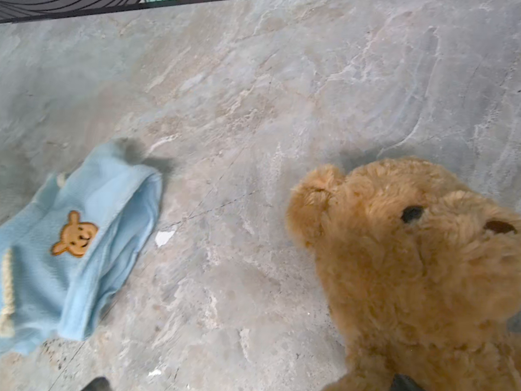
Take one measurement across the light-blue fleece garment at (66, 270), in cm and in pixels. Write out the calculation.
Real size ≈ 10.7 cm
Endpoints: (18, 213), (102, 311)
Size in pixels = √((102 − 18)² + (311 − 213)²) = 129 px
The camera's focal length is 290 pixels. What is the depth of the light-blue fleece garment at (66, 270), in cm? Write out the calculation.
Distance from the camera = focal length × real size / size in pixels = 290 × 10.7 / 129 = 24.1 cm
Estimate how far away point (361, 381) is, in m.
0.144
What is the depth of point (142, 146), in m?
0.333
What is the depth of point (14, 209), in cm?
34.3
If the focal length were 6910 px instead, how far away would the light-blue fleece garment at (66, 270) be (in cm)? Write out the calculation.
Distance from the camera = focal length × real size / size in pixels = 6910 × 10.7 / 129 = 573.2 cm
